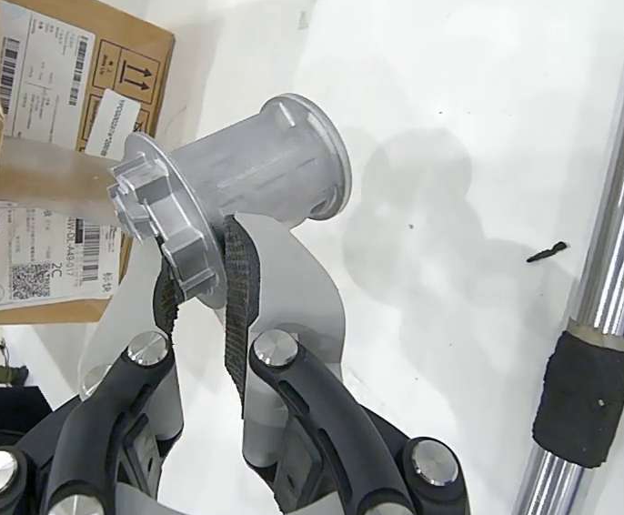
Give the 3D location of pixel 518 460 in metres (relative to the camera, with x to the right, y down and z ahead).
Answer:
(0.062, 0.064, 0.144)

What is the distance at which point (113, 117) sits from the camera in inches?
11.73

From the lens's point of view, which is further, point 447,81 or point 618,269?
point 447,81

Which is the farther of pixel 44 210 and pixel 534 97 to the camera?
pixel 44 210

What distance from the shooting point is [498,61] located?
0.152m

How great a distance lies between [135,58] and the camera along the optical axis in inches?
11.67

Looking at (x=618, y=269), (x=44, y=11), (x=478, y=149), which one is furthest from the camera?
(x=44, y=11)

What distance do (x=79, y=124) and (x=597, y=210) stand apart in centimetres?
29.8

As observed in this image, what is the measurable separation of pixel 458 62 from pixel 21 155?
10.35 inches

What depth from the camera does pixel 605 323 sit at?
0.121 metres

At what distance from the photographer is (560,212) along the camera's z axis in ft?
0.456

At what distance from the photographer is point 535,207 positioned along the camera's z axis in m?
0.143

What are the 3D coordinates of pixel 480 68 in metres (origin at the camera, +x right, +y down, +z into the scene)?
(0.057, -0.064, 0.155)

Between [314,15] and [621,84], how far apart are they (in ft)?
0.456

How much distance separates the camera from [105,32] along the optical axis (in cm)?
27.8

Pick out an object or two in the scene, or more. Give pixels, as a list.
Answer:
- black band [586, 396]

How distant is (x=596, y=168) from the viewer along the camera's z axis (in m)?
0.133

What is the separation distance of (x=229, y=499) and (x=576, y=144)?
233 millimetres
